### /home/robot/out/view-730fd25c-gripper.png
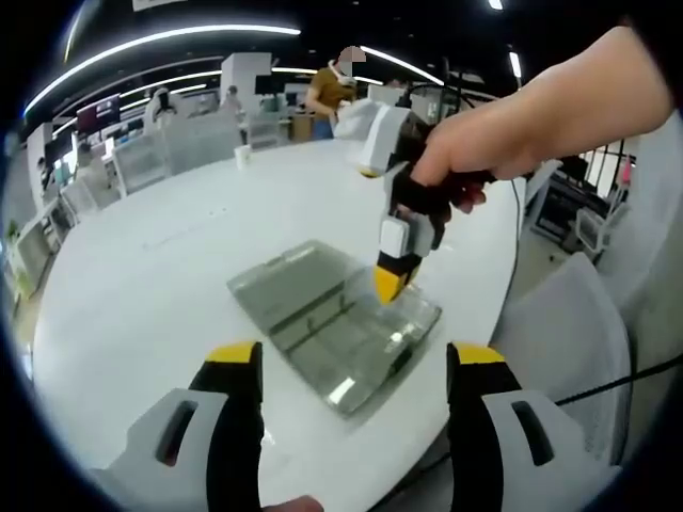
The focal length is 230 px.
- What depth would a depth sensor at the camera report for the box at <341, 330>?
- Approximately 269 millimetres.
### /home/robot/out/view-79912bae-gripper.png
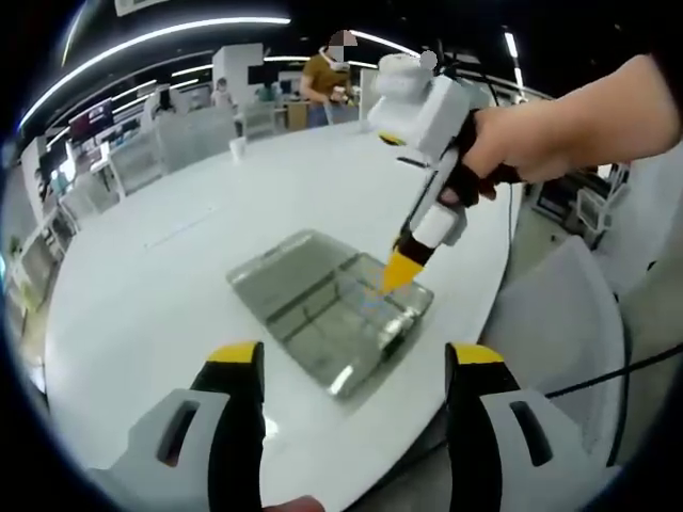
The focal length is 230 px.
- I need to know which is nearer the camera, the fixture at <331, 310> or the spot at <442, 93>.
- The spot at <442, 93>.
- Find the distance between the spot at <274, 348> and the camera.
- Approximately 243 millimetres.
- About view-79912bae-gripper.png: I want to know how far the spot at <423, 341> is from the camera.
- Approximately 254 millimetres.
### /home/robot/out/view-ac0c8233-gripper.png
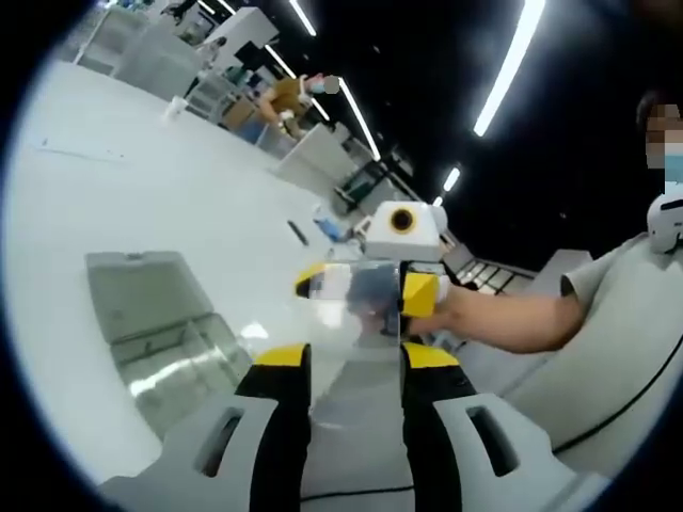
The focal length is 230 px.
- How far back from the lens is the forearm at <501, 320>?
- Approximately 284 millimetres.
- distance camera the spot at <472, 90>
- Approximately 2185 millimetres.
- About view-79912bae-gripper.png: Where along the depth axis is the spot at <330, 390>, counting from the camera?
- Approximately 208 millimetres.
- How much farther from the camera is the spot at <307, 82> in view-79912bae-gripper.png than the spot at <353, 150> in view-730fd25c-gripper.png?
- 253 millimetres.
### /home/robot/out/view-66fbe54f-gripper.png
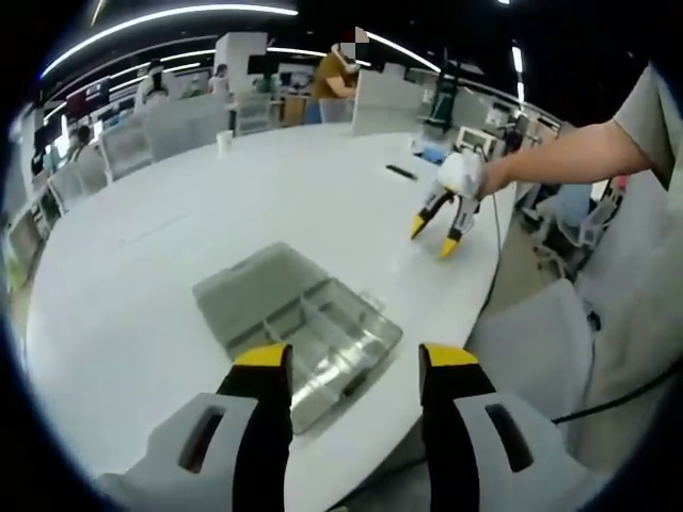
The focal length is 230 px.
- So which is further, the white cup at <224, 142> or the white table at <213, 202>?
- The white cup.
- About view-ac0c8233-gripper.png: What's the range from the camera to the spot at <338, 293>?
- Approximately 119 millimetres.
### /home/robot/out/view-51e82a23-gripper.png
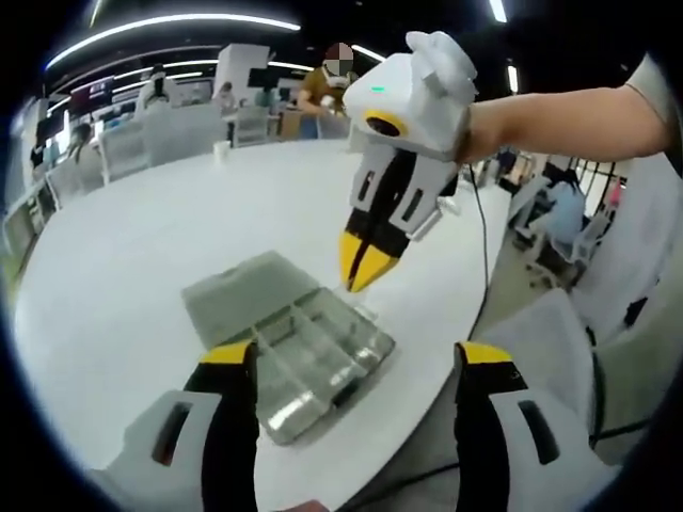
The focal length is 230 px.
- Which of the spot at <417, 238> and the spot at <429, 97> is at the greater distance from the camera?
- The spot at <417, 238>.
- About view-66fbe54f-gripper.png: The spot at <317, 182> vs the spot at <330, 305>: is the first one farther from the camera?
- Yes.
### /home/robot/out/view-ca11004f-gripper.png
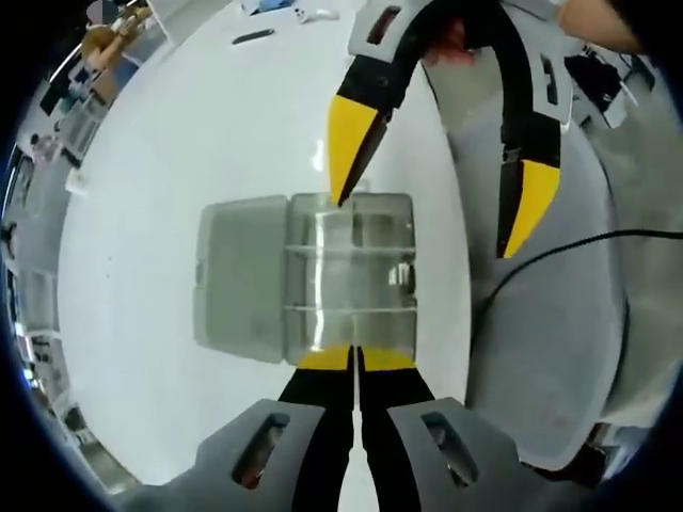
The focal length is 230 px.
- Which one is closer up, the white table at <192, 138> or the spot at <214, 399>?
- The spot at <214, 399>.
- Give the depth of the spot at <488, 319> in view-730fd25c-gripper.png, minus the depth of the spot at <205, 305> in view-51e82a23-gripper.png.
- 47 millimetres.
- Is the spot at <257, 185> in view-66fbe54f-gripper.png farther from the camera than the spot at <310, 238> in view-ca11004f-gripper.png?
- Yes.
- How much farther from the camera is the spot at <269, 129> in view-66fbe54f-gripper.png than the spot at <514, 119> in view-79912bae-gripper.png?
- 2384 millimetres.
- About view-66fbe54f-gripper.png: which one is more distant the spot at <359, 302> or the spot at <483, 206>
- The spot at <483, 206>.
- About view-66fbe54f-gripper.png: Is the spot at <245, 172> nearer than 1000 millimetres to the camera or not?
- Yes.
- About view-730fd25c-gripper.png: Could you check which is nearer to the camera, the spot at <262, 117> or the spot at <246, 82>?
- The spot at <262, 117>.
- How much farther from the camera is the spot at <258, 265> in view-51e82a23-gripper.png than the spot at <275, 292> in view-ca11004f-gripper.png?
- 111 millimetres.
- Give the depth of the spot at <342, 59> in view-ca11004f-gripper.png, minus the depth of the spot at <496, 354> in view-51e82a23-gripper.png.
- 231 millimetres.
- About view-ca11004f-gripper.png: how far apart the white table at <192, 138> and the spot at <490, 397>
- Approximately 585 millimetres.
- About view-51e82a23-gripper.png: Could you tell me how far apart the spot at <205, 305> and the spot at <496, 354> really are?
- Approximately 303 millimetres.
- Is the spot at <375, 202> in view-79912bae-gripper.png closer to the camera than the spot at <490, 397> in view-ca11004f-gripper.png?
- No.
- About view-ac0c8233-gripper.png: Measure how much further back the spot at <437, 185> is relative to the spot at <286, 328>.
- Approximately 4979 millimetres.
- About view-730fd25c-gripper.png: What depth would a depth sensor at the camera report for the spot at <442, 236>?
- Approximately 204 millimetres.
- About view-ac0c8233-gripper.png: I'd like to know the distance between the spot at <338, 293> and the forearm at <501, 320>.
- Approximately 306 millimetres.
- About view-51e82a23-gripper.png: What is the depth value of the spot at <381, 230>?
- Approximately 174 millimetres.
